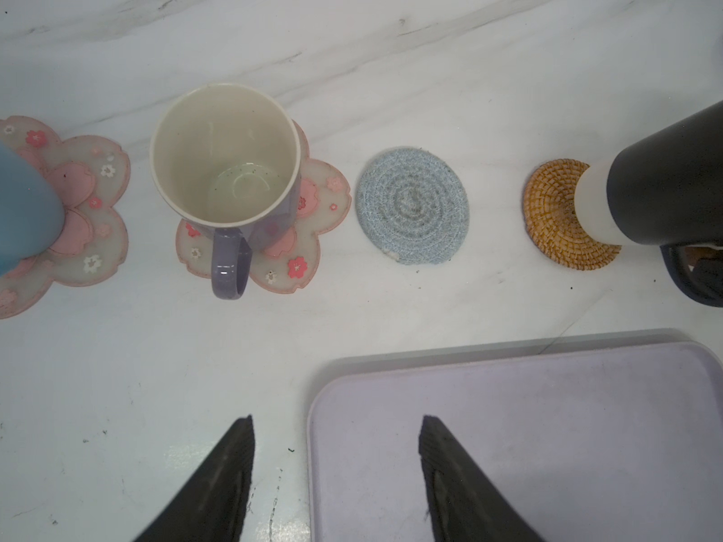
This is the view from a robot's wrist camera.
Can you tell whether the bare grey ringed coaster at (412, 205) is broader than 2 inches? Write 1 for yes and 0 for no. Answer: 1
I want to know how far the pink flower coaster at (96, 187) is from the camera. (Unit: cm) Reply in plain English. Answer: The estimated depth of the pink flower coaster at (96, 187) from the camera is 25.3 centimetres.
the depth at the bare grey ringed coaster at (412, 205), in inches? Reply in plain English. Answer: Looking through the camera, the bare grey ringed coaster at (412, 205) is about 11.0 inches away.
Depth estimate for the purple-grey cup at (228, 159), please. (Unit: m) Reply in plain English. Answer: Looking through the camera, the purple-grey cup at (228, 159) is about 0.252 metres away.
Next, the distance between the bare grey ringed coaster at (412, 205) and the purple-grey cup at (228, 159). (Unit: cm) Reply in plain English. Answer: The segment joining the bare grey ringed coaster at (412, 205) and the purple-grey cup at (228, 159) has a length of 16.4 centimetres.
